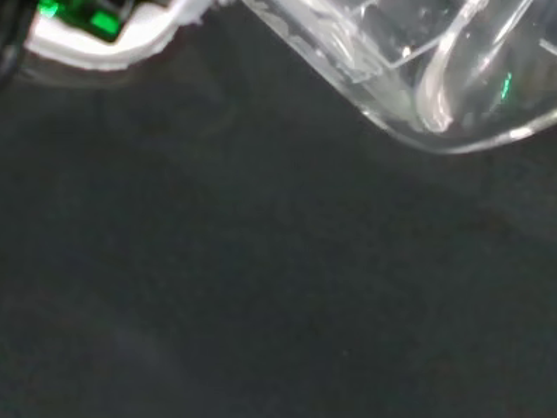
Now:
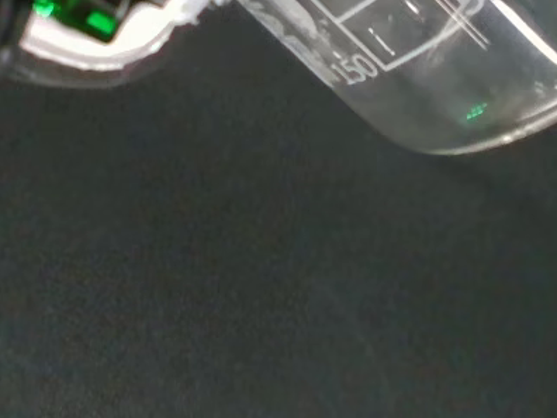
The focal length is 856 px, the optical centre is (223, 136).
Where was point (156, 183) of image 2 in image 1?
[218, 313]
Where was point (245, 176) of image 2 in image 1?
[325, 301]
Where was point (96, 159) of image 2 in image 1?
[146, 288]
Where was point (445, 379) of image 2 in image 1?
out of view
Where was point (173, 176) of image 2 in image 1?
[237, 304]
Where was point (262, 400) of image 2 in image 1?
out of view
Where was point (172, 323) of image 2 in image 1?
out of view
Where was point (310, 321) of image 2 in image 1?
out of view
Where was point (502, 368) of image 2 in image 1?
out of view
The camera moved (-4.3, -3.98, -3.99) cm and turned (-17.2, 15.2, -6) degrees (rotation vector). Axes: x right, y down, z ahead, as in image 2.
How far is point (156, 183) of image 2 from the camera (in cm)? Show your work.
In image 1: (218, 313)
Lens distortion: small
With the camera's turn undone = (218, 313) rotated by (17.2, -15.2, 6) degrees = (-20, 40)
Disparity in x = -20 - 156 = -176 px
Pixels from centre = -20 - 223 = -243 px
Depth = (focal length × move right - pixels from centre × move ahead) / disparity = (856 × (-4.3) - (-243) × (-3.99)) / (-176) = (-3680.8 - 969.57) / (-176) = -4650.37 / (-176) = 26.4 cm
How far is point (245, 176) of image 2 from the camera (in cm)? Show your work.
In image 1: (325, 301)
Lens distortion: small
With the camera's turn undone = (325, 301) rotated by (17.2, -15.2, 6) degrees = (91, 38)
Disparity in x = 91 - 245 = -154 px
Pixels from centre = 91 - 223 = -132 px
Depth = (focal length × move right - pixels from centre × move ahead) / disparity = (856 × (-4.3) - (-132) × (-3.99)) / (-154) = (-3680.8 - 526.68) / (-154) = -4207.48 / (-154) = 27.3 cm
